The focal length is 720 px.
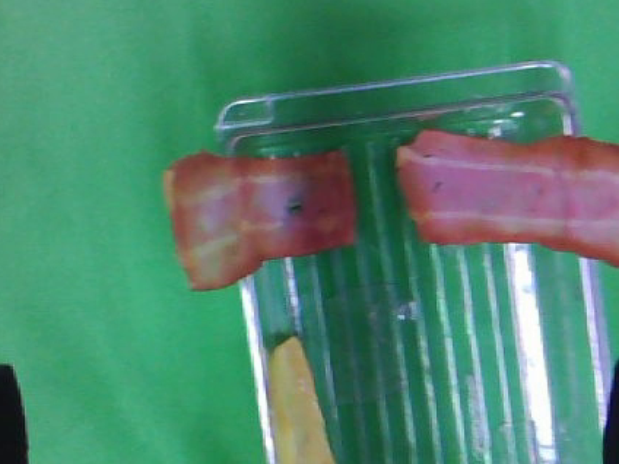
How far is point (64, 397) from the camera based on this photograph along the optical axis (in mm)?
318

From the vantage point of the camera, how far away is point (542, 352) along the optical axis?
32.4cm

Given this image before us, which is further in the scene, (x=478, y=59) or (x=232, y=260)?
(x=478, y=59)

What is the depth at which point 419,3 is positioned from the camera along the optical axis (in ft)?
1.015

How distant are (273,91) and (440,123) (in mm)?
74

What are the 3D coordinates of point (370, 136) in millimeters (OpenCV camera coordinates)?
(26, -42, 312)

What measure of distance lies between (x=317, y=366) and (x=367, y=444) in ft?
0.137

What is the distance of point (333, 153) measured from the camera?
12.22 inches

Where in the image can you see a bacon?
[260, 212]

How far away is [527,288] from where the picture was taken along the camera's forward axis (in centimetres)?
32.1

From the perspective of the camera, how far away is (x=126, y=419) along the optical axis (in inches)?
12.61

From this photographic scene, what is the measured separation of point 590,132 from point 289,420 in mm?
181

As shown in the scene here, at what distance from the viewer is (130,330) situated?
31.7cm

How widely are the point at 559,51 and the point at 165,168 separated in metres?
0.179

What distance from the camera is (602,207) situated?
245 millimetres

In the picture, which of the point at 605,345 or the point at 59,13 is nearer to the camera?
the point at 59,13

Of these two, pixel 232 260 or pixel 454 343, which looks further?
pixel 454 343

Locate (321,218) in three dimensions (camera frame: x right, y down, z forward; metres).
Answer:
(0.005, -0.006, 0.308)
